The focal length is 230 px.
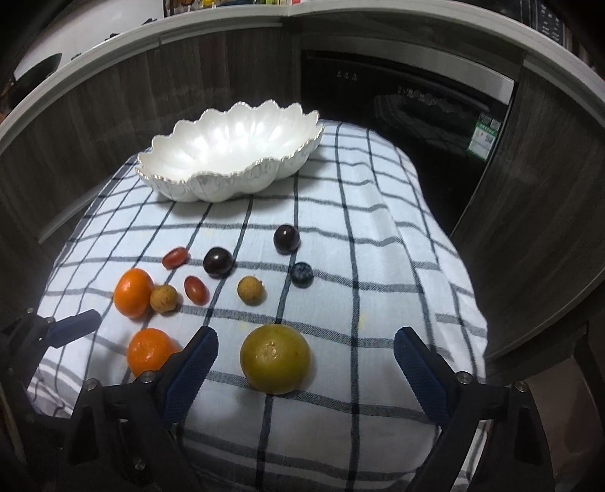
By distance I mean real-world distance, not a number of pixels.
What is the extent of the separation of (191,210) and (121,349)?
193 mm

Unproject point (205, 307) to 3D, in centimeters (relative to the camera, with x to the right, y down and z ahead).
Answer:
(-8.8, 4.1, 19.1)

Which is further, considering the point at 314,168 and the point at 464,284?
the point at 314,168

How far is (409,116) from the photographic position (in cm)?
39.4

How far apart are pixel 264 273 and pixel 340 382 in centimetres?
11.8

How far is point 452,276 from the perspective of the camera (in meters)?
0.20

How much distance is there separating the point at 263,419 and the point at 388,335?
11.2 cm

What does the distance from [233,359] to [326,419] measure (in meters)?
0.08

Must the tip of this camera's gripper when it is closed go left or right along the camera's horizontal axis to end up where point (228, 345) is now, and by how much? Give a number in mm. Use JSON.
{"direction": "left", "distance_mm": 62}

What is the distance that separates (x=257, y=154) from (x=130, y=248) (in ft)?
0.80

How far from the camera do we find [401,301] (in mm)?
180

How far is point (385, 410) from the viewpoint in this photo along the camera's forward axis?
12.7 cm

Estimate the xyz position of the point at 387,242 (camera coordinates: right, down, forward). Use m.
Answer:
(0.082, -0.018, 0.222)

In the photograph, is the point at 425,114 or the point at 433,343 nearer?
the point at 433,343

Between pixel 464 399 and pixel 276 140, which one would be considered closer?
pixel 464 399

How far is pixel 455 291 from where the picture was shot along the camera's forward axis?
18.2cm

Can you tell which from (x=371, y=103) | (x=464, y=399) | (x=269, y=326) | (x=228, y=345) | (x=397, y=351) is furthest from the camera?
(x=371, y=103)

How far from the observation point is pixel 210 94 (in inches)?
19.37

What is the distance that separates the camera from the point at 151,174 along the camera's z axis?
0.866 feet

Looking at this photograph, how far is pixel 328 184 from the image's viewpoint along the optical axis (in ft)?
0.98

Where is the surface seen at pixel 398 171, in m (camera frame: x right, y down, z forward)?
(0.142, -0.136, 0.319)

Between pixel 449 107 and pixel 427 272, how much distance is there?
0.36 meters

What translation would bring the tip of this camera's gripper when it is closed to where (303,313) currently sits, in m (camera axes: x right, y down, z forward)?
(-0.003, 0.007, 0.060)

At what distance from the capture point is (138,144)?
461 millimetres

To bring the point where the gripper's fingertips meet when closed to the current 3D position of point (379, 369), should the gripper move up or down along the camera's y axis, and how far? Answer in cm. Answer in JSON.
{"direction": "down", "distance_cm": 4.3}

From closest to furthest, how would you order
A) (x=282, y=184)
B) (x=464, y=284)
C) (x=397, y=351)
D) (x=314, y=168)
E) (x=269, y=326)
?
(x=397, y=351) < (x=269, y=326) < (x=464, y=284) < (x=282, y=184) < (x=314, y=168)

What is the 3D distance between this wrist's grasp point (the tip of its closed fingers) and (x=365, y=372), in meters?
0.07
